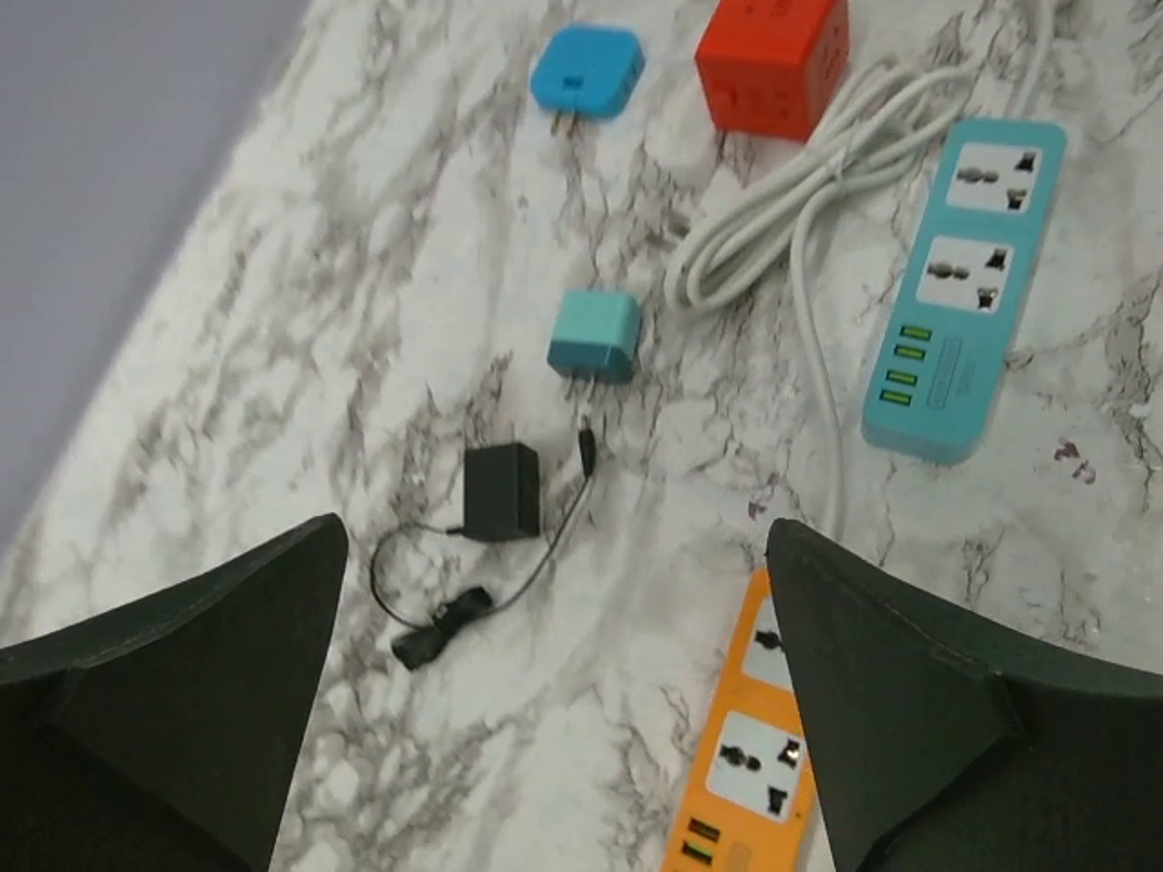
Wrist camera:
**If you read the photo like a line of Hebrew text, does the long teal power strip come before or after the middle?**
Before

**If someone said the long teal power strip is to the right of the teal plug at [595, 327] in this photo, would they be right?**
Yes

